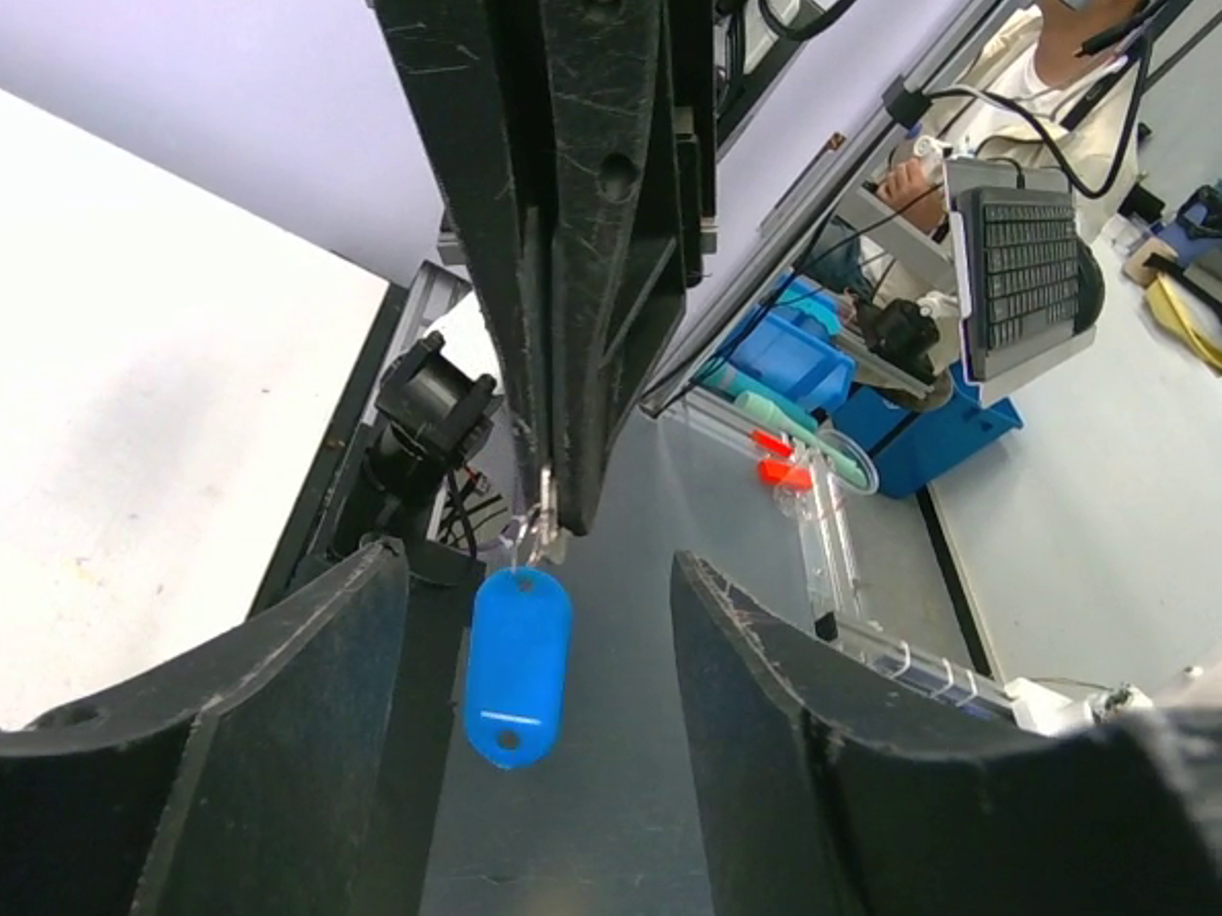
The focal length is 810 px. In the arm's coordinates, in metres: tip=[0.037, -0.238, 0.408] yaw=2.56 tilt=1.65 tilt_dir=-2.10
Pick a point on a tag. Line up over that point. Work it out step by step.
Tag: at (518, 666)
Spot straight below the gripper: below the picture
Offset right in the picture ≈ 0.016 m
Offset up in the picture ≈ 0.002 m
Picture right, in the arm's axes = (cos(yaw), sin(yaw)) = (cos(2.56), sin(2.56)) = (-0.836, 0.549)
Picture up, in the arm's axes = (-sin(yaw), cos(yaw)) = (-0.549, -0.836)
Move = offset right × picture right + offset up × picture up = 0.016 × (-0.836, 0.549) + 0.002 × (-0.549, -0.836) = (-0.014, 0.007) m
Target = tip + move = (0.037, -0.238) + (-0.014, 0.007) = (0.023, -0.231) m
Distance to move = √((-0.014)² + 0.007²) = 0.016 m
Lined up to begin with (within 0.02 m)? 0.016 < 0.02, so yes
